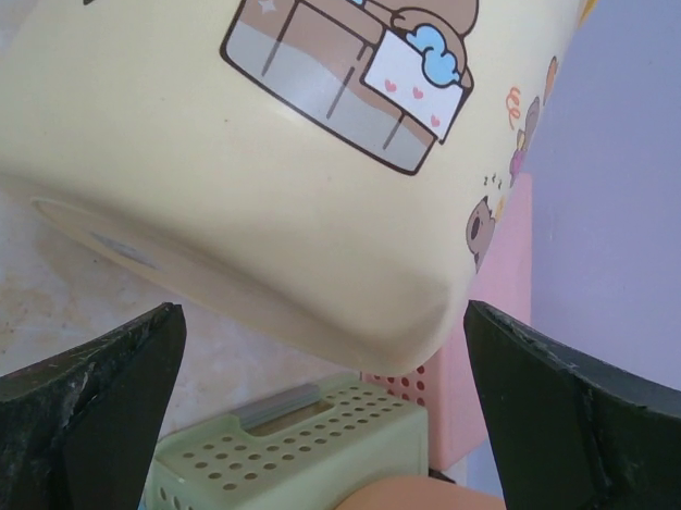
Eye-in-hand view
> How far is the pink perforated basket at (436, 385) beyond where the jaws currently end, along the gripper axis? (in m) A rough figure will do.
0.09 meters.
> Is the pink perforated basket left or right of the robot hand?
Right.
> What's the sideways correction so the jaws line up with the container at (286, 455)? (in m) A rough figure will do.
Left 0.03 meters.
